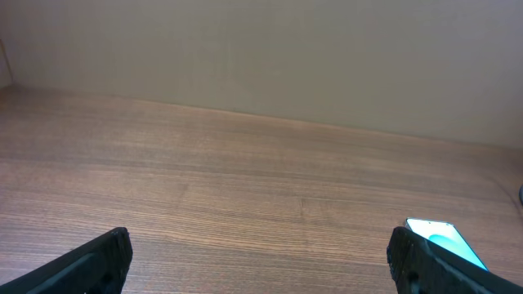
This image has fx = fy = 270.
Where's the phone at (440,232) relative to the claw, left or right?
Answer: Right, I think.
how far in front of the tool tip is the phone at (440,232), along the approach
Answer: Something like 19.6 cm.
